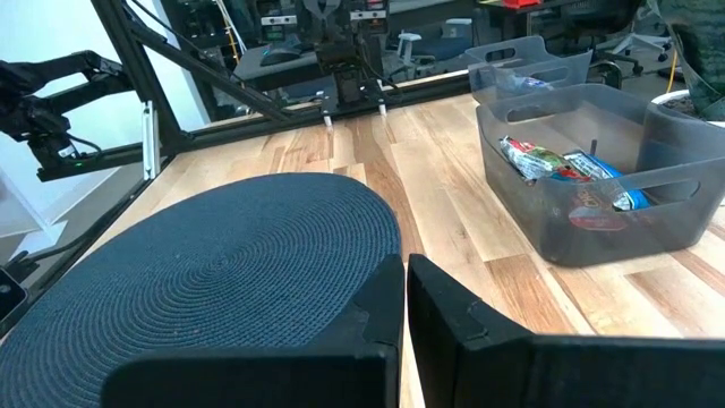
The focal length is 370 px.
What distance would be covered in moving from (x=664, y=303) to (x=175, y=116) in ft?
2.548

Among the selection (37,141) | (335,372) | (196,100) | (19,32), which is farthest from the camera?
(196,100)

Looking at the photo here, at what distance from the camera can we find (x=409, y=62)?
3194 mm

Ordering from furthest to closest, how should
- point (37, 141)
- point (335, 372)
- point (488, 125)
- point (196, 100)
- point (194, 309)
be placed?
point (196, 100), point (37, 141), point (488, 125), point (194, 309), point (335, 372)

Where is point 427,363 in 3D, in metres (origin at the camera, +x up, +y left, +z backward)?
(-0.034, -0.012, -0.077)

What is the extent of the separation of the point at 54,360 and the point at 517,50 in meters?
0.750

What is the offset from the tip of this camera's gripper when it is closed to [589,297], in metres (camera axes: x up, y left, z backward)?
(-0.048, -0.147, -0.150)

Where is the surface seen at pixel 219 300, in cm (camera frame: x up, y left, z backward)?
(-8.4, 13.0, -31.9)

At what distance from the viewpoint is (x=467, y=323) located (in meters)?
0.064

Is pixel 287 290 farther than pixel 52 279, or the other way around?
pixel 52 279

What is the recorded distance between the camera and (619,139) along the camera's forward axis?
0.378 metres

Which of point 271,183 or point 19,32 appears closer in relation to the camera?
point 271,183

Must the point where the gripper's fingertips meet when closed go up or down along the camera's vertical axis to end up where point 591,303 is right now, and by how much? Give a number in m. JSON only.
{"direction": "down", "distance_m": 0.050}

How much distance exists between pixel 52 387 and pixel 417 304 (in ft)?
1.063

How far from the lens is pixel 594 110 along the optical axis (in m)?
0.396

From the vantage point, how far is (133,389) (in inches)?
1.38

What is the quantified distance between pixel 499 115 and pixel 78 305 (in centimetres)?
47.2

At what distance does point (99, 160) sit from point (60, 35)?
2378mm

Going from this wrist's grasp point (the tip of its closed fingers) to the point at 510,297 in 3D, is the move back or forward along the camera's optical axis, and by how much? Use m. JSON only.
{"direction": "forward", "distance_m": 0.162}

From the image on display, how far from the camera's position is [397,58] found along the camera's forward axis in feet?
10.464

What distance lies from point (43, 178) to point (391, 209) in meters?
0.757

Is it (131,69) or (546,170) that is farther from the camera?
(131,69)

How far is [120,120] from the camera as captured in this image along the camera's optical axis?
2597 millimetres

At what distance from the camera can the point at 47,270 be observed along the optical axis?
42.0 centimetres

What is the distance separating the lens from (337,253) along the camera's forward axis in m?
0.349

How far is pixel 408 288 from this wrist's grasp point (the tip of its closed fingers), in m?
0.020

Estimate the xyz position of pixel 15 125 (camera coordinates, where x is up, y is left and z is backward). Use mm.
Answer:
(145, 646, -664)
